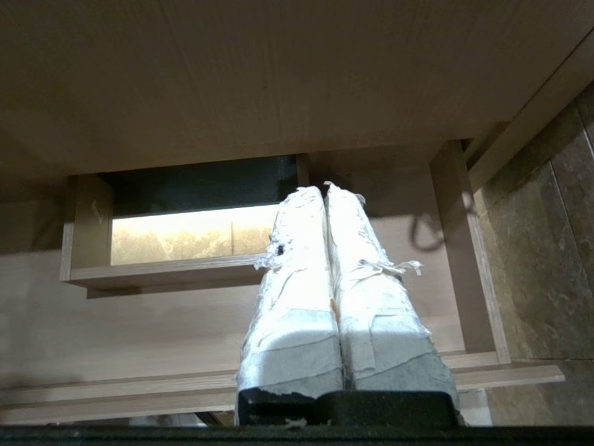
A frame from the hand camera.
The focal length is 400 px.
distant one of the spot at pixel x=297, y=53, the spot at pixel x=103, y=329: the spot at pixel x=103, y=329
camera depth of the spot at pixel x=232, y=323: 72.6 centimeters
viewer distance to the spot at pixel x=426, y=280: 74.5 centimeters
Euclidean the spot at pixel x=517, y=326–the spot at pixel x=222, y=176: 65.8 centimeters
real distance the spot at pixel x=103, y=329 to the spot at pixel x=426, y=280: 60.5 centimeters
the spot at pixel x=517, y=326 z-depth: 75.9 centimeters
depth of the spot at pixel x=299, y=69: 42.9 centimeters
